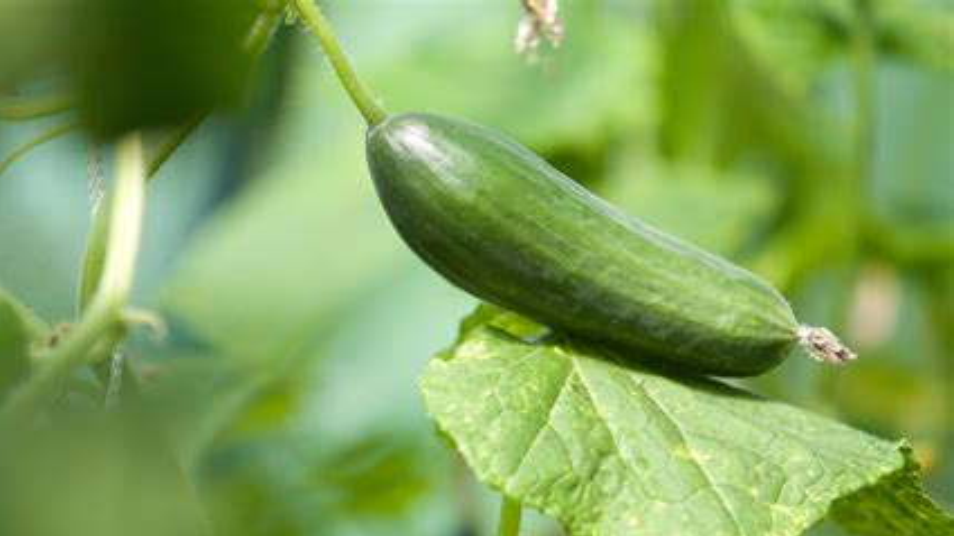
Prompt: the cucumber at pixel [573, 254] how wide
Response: 3.5 cm

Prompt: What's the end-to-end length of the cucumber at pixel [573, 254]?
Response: 13.9 cm

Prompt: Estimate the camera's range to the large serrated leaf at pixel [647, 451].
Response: 69.6 cm

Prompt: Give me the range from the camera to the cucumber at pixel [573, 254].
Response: 69.4 cm

